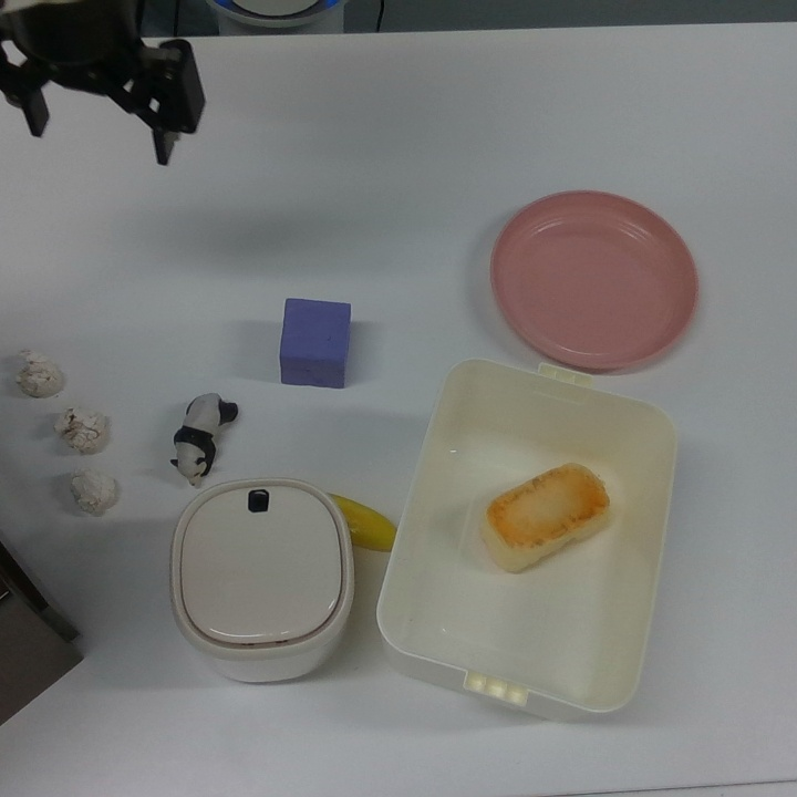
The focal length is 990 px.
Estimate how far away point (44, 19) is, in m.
0.564
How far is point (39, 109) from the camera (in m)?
0.702
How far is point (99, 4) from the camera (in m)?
0.567
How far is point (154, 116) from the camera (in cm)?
66.5
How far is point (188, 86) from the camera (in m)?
0.647
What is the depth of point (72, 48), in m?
0.586
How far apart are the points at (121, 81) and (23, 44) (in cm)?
6.7
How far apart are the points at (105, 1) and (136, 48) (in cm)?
6.1
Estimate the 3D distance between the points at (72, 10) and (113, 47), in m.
0.042
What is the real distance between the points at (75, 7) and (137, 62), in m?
0.068
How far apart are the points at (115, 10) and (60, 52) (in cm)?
4.2
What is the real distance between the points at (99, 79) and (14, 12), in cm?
7.0
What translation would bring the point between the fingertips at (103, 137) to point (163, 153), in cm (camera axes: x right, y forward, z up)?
4.7, -1.6, -1.5
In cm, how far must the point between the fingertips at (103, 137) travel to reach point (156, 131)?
6.0
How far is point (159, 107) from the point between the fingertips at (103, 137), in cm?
6.8
